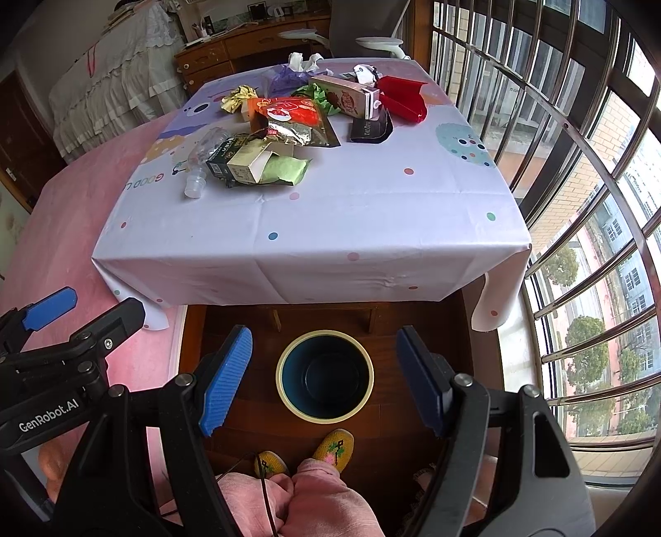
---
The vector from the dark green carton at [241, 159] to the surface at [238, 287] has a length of 0.17 meters.
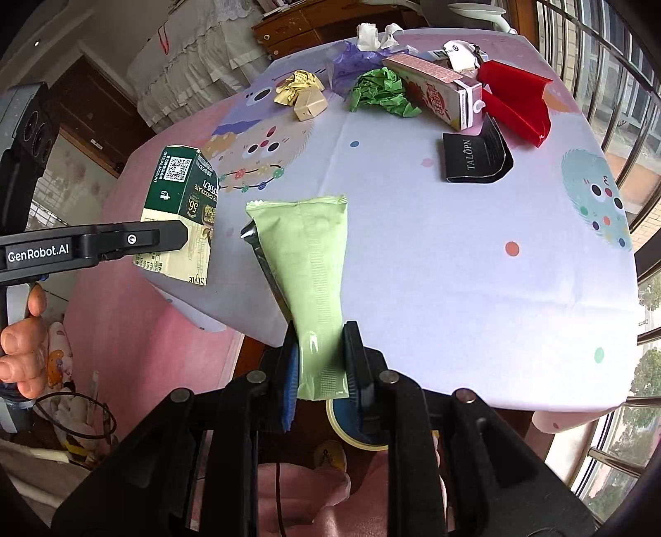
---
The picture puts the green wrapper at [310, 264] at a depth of 0.12 meters.
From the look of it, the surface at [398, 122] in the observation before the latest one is 0.36 meters from the camera.
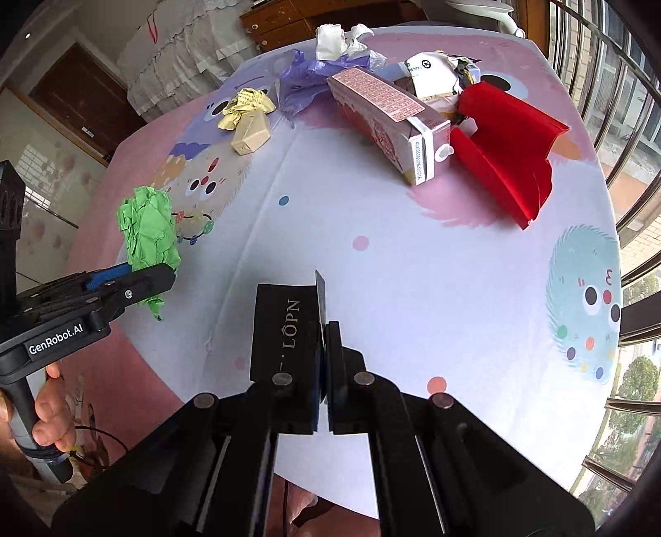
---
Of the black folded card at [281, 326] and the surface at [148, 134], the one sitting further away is the surface at [148, 134].
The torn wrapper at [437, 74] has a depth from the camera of 0.14 meters.
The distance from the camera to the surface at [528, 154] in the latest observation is 0.12 meters.
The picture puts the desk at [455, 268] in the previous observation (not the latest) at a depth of 0.16 meters.
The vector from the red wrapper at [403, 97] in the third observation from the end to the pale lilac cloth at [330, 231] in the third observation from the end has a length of 0.29 meters.
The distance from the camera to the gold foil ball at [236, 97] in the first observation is 0.42 meters.
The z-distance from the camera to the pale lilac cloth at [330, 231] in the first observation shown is 0.27 meters.
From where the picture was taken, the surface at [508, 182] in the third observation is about 0.13 meters away.
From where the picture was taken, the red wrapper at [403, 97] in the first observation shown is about 0.35 meters away.
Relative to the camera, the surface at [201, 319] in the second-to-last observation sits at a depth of 0.49 meters.
